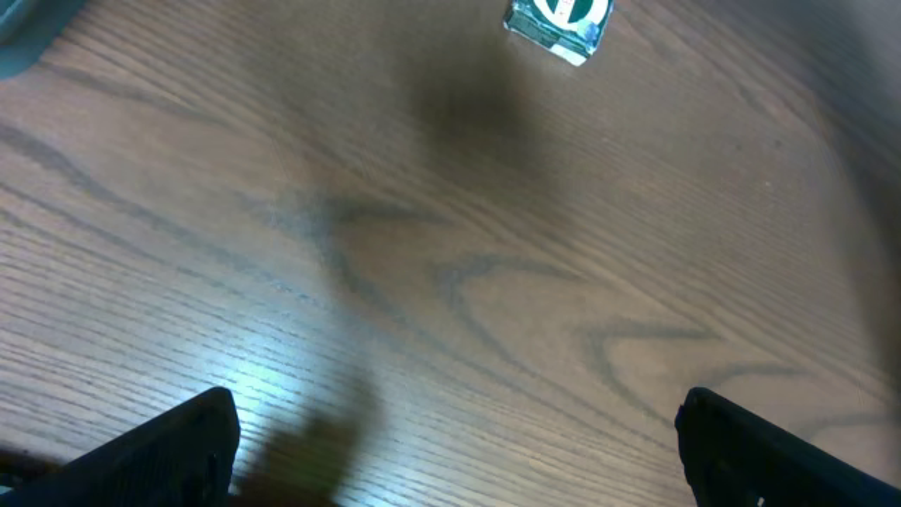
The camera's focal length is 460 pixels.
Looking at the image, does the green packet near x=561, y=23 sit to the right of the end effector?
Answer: yes
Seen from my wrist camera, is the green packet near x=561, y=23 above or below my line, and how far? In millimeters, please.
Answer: up 77 millimeters
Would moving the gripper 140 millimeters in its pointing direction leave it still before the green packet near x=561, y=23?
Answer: yes
